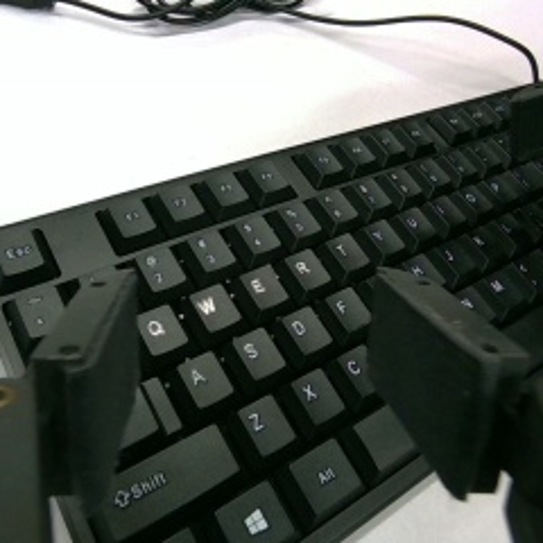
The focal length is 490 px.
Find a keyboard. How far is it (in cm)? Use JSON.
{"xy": [268, 453], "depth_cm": 13.3}
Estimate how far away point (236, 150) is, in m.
0.227
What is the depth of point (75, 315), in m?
0.081
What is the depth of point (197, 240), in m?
0.165
